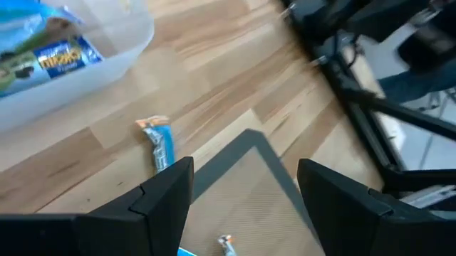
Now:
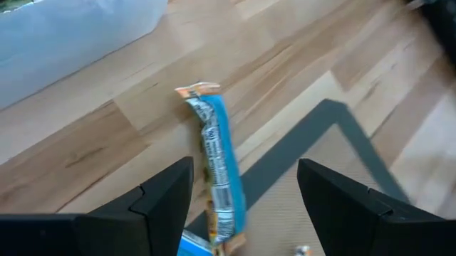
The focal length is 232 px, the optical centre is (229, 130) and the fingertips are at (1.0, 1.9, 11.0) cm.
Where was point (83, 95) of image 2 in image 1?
[66, 123]
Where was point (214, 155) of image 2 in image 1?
[161, 167]
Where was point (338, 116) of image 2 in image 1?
[256, 141]
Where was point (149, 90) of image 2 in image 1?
[116, 121]
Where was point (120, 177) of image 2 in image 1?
[92, 183]
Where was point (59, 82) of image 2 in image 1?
[48, 114]
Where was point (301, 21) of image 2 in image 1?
[232, 72]
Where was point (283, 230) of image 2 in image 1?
[212, 224]
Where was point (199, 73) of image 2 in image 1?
[154, 109]
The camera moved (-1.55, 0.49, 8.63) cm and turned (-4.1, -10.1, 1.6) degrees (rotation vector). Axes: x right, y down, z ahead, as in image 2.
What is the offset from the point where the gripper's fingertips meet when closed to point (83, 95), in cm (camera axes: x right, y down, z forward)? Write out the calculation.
In image 1: (66, 123)
Lens distortion: small
Corrected for the turn = (66, 123) rotated by (4.1, 10.1, -1.6) degrees = (120, 111)
Disparity in x = 120 - 83 = 37 px
Pixels from centre = 120 - 229 = -109 px
Depth = (focal length · move right - pixels from centre · move ahead) / disparity = (232 · (-1.55) - (-109) · 8.63) / 37 = (-359.6 - (-940.67)) / 37 = 581.07 / 37 = 15.7 cm
Right of the camera = (x - centre x) · depth / focal length = (83 - 229) · 15.7 / 232 = -9.9 cm
Down from the camera = (y - centre y) · depth / focal length = (95 - 130) · 15.7 / 232 = -2.4 cm
Offset = (right, down, depth) - fingertips = (-9.9, -2.4, 15.7) - (1.0, 1.9, 11.0) = (-10.9, -4.3, 4.7) cm
Would the fingertips close on that exact spot? no
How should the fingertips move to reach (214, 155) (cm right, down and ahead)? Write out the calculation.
In image 1: (161, 167)
Lens distortion: small
Corrected for the turn = (161, 167) rotated by (4.1, 10.1, -1.6) degrees = (205, 150)
Disparity in x = 205 - 214 = -9 px, too small to triangulate
Depth by eye ≈ 16.2 cm
Right of the camera = (x - centre x) · depth / focal length = (214 - 229) · 16.2 / 232 = -1.0 cm
Down from the camera = (y - centre y) · depth / focal length = (155 - 130) · 16.2 / 232 = 1.7 cm
Offset = (right, down, depth) - fingertips = (-1.0, 1.7, 16.2) - (1.0, 1.9, 11.0) = (-2.0, -0.2, 5.2) cm
Would the fingertips close on that exact spot? no
